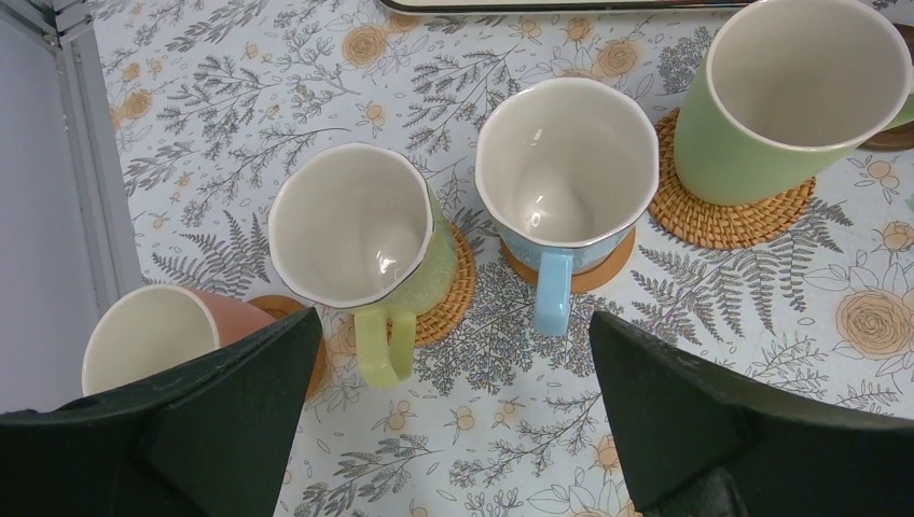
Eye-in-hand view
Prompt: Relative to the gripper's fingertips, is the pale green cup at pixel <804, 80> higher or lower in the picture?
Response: higher

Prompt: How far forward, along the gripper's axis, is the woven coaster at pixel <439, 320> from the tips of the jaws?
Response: approximately 9.3cm

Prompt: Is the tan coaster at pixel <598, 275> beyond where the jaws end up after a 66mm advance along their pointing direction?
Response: yep

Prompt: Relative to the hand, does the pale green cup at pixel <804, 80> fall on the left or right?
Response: right

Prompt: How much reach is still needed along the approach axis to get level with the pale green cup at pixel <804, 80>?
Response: approximately 14.7cm

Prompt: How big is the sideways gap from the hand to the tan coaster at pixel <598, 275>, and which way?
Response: 9.4cm right

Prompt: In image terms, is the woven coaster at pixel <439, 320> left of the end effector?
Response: yep

